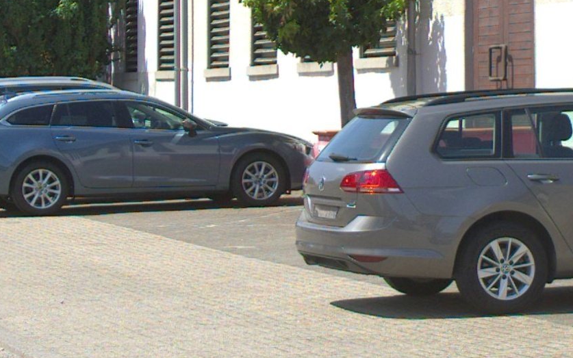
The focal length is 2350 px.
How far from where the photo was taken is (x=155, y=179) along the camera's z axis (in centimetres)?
2850

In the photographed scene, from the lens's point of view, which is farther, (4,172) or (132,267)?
(4,172)

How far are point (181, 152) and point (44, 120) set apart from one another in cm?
180

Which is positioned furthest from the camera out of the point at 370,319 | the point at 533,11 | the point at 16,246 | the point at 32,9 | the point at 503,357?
the point at 32,9

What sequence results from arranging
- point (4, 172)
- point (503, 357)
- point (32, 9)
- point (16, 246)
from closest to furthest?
point (503, 357), point (16, 246), point (4, 172), point (32, 9)

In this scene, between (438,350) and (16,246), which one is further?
(16,246)

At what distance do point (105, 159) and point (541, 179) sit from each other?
13.2 m

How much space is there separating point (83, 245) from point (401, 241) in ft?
24.8

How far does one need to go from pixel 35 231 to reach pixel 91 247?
7.98ft

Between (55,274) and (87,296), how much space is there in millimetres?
1927

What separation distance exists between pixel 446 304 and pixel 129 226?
9.39 meters

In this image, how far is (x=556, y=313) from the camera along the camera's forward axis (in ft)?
51.6

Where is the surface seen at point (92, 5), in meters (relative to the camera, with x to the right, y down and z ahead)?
(-3.39, -3.00, 40.90)

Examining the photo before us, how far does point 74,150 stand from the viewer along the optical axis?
28.2 metres

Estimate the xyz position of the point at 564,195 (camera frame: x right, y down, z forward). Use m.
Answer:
(1.85, 0.11, 15.68)

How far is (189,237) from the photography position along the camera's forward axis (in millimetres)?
23392

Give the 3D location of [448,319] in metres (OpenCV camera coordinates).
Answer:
(1.06, 0.92, 15.44)

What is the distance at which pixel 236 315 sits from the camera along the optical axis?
52.0 ft

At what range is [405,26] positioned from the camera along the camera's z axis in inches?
1125

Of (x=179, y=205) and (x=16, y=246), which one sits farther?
(x=179, y=205)

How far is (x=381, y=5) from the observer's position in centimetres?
2822

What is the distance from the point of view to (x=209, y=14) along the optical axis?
38470 mm

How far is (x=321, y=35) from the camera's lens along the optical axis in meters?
28.1
